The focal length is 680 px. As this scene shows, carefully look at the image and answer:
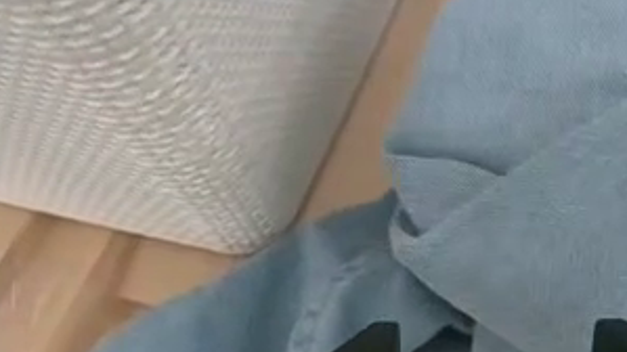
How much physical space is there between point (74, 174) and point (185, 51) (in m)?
0.091

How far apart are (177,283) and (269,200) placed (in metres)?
0.063

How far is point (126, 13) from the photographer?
6.82 inches

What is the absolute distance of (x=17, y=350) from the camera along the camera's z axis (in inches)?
11.78

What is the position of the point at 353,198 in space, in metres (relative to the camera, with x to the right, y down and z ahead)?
(0.018, 0.010, 0.293)

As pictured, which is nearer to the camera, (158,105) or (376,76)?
(158,105)

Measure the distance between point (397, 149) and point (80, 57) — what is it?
0.084 m

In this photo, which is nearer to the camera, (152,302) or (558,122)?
(558,122)

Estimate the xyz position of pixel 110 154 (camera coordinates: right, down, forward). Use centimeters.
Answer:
(-6.2, -0.6, 22.7)

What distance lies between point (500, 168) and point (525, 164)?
1.7 cm

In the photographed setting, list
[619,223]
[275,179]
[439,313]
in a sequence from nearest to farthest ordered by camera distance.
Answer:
[619,223]
[439,313]
[275,179]

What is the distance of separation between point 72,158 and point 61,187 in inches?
1.62

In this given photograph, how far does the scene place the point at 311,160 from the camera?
0.949 ft

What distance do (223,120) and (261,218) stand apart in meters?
0.058

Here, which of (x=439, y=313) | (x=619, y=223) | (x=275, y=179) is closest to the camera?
(x=619, y=223)

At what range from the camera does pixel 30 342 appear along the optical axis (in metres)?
0.300

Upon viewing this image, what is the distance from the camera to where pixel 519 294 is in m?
0.157

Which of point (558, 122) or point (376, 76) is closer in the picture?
point (558, 122)

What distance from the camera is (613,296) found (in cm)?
14.7

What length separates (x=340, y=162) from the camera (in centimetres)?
30.5

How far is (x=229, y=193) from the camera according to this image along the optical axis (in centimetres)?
24.4

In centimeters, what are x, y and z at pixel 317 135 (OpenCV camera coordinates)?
(0.3, -1.6, 28.7)

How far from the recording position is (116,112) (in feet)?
0.654
